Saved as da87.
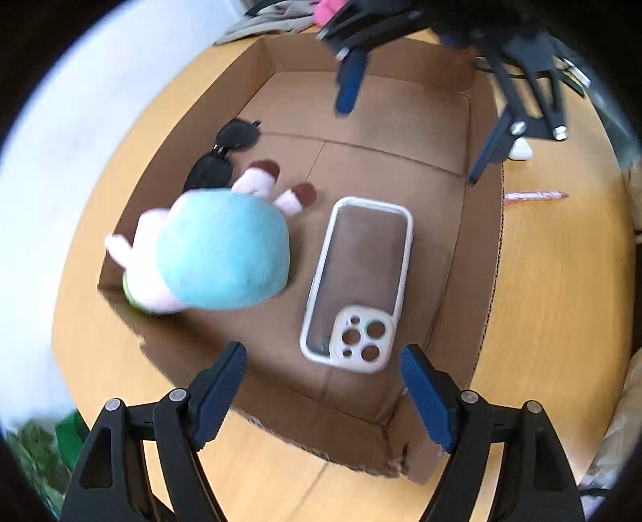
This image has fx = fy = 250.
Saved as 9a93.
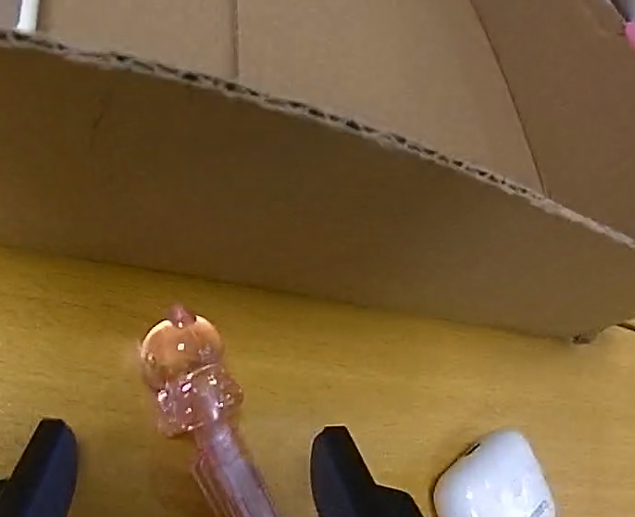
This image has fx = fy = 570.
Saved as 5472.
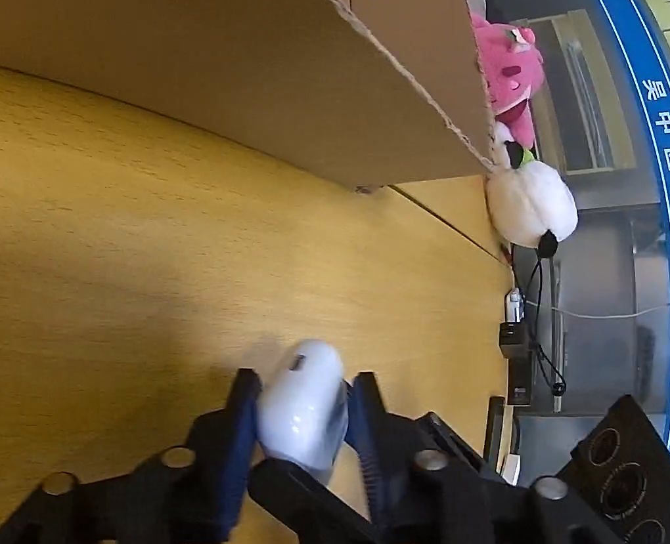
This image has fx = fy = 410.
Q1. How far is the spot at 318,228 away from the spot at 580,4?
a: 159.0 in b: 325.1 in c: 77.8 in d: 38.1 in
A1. d

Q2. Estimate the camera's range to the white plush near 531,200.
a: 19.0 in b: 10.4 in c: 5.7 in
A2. a

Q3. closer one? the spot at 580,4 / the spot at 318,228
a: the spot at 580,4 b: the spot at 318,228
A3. b

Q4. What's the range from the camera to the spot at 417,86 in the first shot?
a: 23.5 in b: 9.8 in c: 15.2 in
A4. b

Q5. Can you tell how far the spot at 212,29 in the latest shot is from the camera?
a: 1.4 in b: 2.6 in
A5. b

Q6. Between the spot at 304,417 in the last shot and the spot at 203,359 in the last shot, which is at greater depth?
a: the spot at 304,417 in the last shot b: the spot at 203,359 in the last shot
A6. b

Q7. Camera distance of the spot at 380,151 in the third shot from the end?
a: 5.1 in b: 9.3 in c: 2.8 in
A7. b

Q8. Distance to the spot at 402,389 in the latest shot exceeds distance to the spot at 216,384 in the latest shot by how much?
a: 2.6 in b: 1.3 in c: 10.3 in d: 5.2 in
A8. d

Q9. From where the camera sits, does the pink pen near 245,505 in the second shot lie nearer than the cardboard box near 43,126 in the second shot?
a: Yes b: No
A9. b

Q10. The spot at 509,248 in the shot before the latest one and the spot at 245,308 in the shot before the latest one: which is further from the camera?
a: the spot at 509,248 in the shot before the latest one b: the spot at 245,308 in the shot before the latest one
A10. b

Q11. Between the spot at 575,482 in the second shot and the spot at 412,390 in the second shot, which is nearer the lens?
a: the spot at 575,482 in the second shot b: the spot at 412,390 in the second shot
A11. b

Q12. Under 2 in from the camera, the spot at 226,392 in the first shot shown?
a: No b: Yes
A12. a

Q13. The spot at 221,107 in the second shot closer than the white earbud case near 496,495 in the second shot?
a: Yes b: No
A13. a

